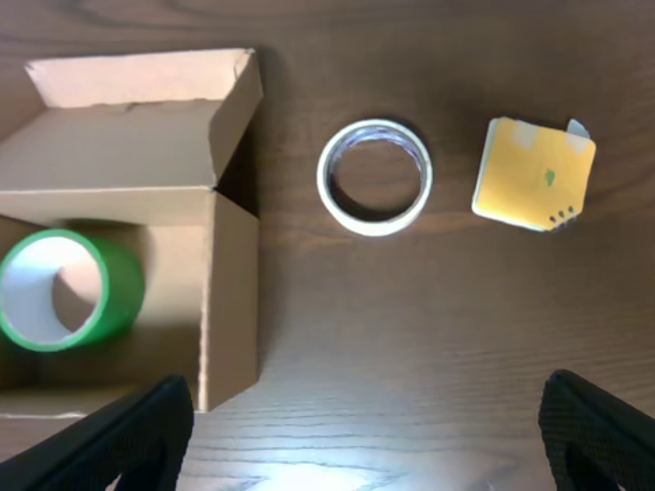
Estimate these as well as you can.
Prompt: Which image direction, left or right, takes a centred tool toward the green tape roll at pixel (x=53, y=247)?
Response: left

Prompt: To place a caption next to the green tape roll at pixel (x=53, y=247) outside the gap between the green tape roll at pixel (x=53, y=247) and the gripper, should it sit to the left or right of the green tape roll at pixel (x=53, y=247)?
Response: left

